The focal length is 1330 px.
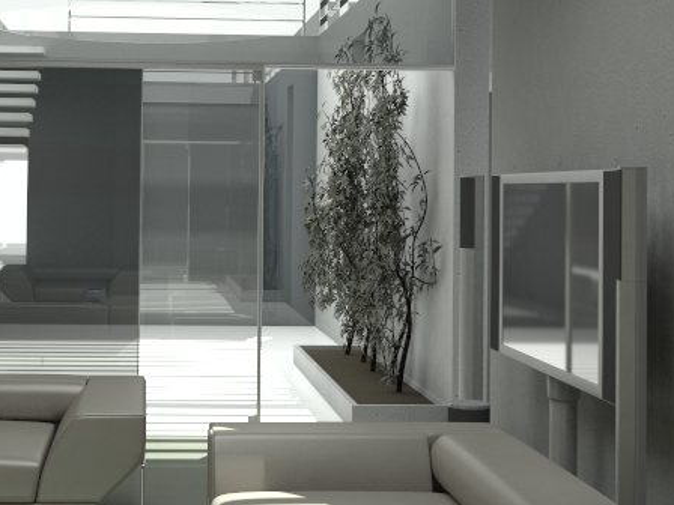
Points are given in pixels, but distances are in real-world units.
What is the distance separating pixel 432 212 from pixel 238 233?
54.4 inches

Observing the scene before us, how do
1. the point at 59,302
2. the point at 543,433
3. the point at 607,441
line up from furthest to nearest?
the point at 59,302
the point at 543,433
the point at 607,441

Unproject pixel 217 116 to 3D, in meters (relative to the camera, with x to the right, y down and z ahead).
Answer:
(-0.68, -0.77, 7.50)

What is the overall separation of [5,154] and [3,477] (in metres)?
3.01

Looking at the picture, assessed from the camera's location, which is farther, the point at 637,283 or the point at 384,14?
the point at 384,14

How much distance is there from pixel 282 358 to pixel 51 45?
4.44 metres

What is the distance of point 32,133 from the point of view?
7353 mm

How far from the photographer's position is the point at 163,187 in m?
7.47

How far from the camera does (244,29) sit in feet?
24.7

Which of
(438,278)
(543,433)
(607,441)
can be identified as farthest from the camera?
(438,278)

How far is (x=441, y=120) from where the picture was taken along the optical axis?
317 inches

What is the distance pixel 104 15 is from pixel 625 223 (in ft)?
13.6

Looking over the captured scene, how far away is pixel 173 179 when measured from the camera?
294 inches

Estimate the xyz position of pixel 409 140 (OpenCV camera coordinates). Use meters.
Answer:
(0.49, -0.75, 9.00)

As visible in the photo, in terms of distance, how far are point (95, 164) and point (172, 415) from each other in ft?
4.85

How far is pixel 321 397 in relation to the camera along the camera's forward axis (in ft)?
29.8

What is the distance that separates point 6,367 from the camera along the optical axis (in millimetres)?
7394

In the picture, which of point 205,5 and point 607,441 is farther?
point 205,5

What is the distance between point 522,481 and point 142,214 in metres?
4.08

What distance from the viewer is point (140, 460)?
4821 millimetres

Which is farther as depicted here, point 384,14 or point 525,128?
point 384,14

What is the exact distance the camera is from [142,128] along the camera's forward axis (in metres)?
7.44

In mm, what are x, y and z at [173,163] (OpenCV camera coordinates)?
(-921, -504, 7474)
